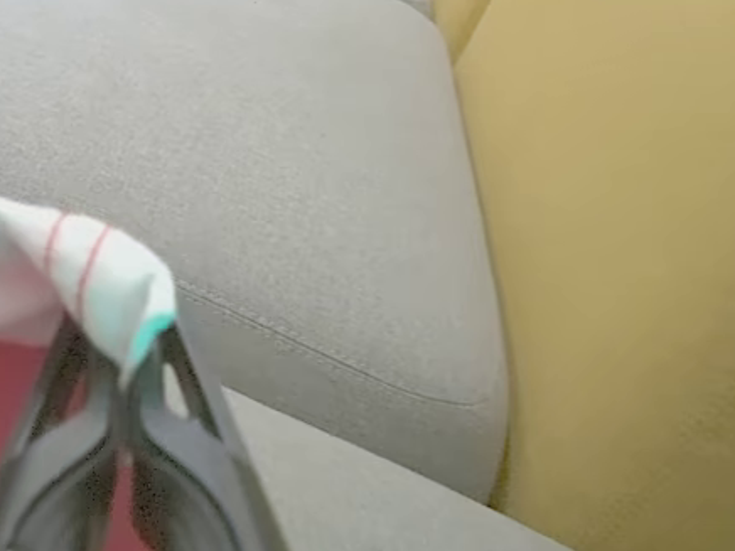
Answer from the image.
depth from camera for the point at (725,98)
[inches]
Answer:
23.6
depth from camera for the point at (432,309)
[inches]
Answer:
23.8
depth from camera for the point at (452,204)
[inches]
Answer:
30.6
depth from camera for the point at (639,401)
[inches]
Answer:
21.1
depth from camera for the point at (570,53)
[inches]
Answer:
36.7
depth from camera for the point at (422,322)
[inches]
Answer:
23.0
